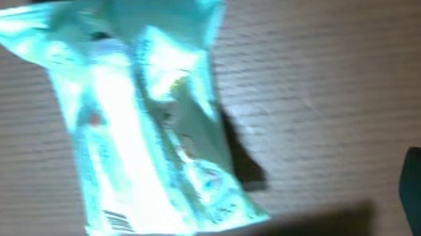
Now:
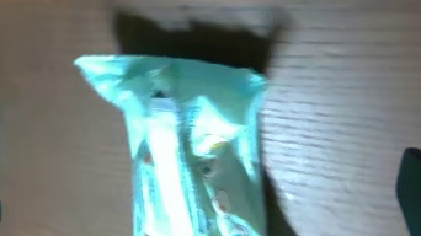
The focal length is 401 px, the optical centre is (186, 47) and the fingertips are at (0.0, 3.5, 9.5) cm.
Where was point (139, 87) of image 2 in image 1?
[71, 35]
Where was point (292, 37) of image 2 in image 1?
out of view
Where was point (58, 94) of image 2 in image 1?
out of view
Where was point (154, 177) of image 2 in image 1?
[107, 139]
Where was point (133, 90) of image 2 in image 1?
[64, 40]
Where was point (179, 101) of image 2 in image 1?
[125, 38]
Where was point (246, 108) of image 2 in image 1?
[204, 32]
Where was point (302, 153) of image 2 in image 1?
[258, 79]
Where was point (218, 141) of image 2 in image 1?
[176, 79]
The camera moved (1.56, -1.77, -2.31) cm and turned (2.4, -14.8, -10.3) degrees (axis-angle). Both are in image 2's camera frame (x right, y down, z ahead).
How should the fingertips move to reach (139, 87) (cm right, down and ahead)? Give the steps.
Same point in image 1: (71, 35)
Lens distortion: small
Without the rotation = (71, 35) rotated by (-2.4, 14.8, 10.3) degrees = (179, 41)
Shift in y = 41 - 87 = -46 px
Pixels from centre = 41 - 47 = -6 px
Depth = (focal length * move down - pixels from centre * move ahead) / shift = (401 * (-1.77) - (-6) * (-2.31)) / (-46) = (-709.77 - 13.86) / (-46) = -723.63 / (-46) = 15.7 cm
Right of the camera = (x - centre x) * depth / focal length = (139 - 186) * 15.7 / 401 = -1.8 cm
Down from the camera = (y - centre y) * depth / focal length = (87 - 47) * 15.7 / 401 = 1.6 cm
From the fingertips = (right, down, depth) - fingertips = (-1.8, 1.6, 15.7) - (0.0, 3.5, 9.5) = (-1.8, -1.9, 6.2) cm
Is that point where the fingertips would close? no
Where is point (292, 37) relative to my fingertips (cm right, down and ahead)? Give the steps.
Same point in image 1: out of view, so can't triangulate
Depth ≈ 15.8 cm
Right of the camera = (x - centre x) * depth / focal length = (292 - 186) * 15.8 / 401 = 4.2 cm
Down from the camera = (y - centre y) * depth / focal length = (37 - 47) * 15.8 / 401 = -0.4 cm
From the fingertips = (right, down, depth) - fingertips = (4.2, -0.4, 15.8) - (0.0, 3.5, 9.5) = (4.2, -3.9, 6.3) cm
Is that point where the fingertips would close? no
